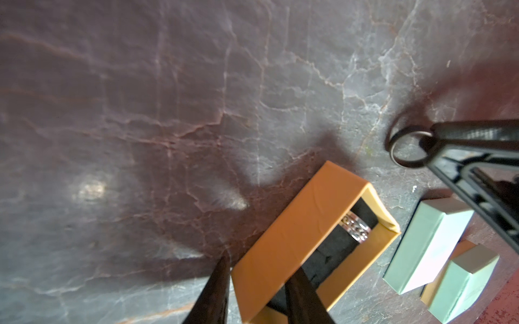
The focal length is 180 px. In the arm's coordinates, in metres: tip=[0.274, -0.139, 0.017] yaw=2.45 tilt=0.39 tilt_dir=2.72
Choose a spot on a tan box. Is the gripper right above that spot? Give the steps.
Tan box: pixel (297, 233)
Spot straight below the gripper: (257, 263)
Error right in the picture ≈ 0.015 m
Error up in the picture ≈ 0.023 m
Picture right, in the arm's axes = (cos(yaw), sin(yaw)) = (cos(2.45), sin(2.45)) = (-0.770, 0.638)
Picture up, in the arm's axes = (-sin(yaw), cos(yaw)) = (-0.638, -0.770)
Move = error right · picture right + error up · picture up = 0.015 · (-0.770, 0.638) + 0.023 · (-0.638, -0.770) = (-0.026, -0.008) m
Goal = tip + move = (0.274, -0.139) + (-0.026, -0.008) = (0.248, -0.147) m
Length of the move = √((-0.026)² + (-0.008)²) = 0.027 m
Lined up (within 0.02 m)? 0.027 ≥ 0.02, so no
